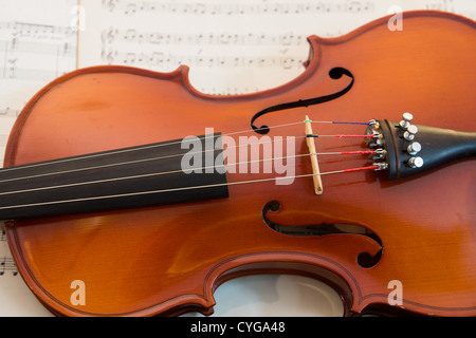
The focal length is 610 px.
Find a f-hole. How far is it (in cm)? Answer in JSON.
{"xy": [325, 231], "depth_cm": 34.8}
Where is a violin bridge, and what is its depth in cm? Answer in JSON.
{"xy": [313, 157], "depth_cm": 34.0}
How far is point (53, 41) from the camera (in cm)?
43.4
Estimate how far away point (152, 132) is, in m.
0.356
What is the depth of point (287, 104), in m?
0.357
